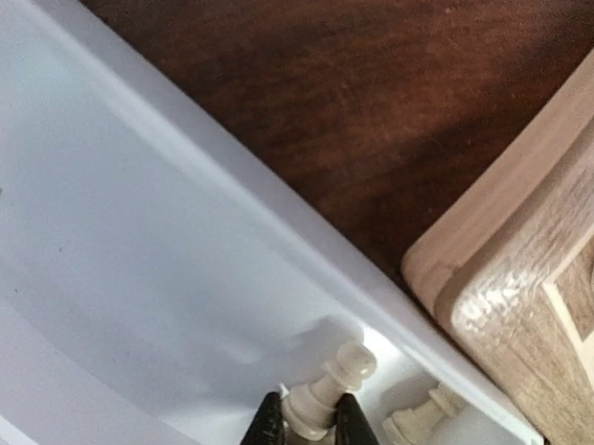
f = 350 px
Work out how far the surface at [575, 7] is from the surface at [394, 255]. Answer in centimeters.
10.2 cm
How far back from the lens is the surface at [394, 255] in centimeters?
8.9 cm
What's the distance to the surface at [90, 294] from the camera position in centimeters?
8.2 cm
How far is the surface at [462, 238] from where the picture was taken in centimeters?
7.5 cm
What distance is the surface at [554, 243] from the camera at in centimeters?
6.5 cm
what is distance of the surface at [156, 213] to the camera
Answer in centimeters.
7.8 cm
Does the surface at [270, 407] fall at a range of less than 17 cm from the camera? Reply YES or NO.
YES
